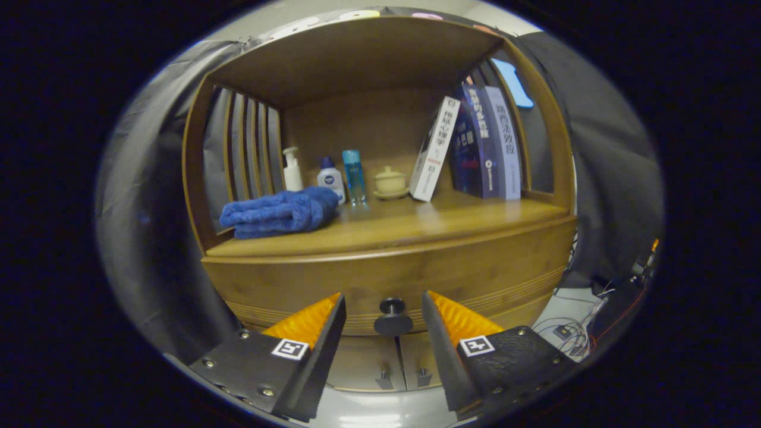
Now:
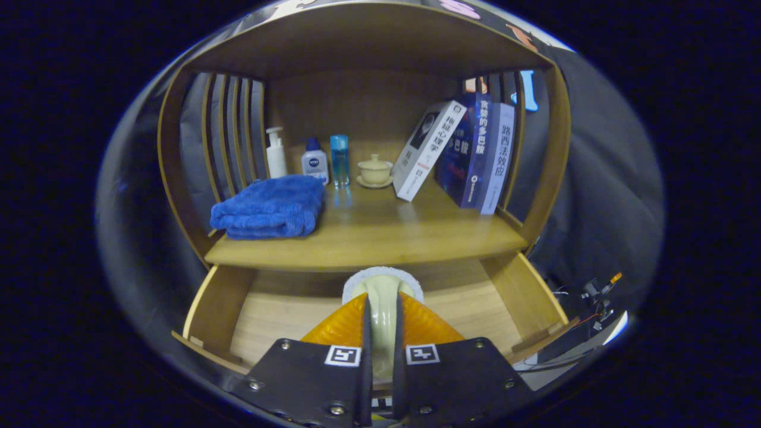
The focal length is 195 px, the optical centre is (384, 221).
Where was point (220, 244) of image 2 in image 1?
[227, 243]
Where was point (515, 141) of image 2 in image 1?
[512, 118]
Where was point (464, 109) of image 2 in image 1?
[457, 103]
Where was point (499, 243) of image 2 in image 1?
[532, 213]
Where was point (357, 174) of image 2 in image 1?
[373, 189]
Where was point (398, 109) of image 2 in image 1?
[403, 125]
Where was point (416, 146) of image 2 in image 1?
[425, 149]
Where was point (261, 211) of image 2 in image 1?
[268, 203]
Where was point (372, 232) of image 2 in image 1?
[386, 221]
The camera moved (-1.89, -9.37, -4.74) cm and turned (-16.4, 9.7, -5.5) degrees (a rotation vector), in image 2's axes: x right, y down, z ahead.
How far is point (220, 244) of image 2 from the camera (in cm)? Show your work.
In image 1: (227, 243)
Lens distortion: too large to triangulate
Depth by eye: about 24.0 cm
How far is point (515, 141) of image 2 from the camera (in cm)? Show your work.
In image 1: (512, 118)
Lens distortion: too large to triangulate
Depth by eye: about 26.3 cm
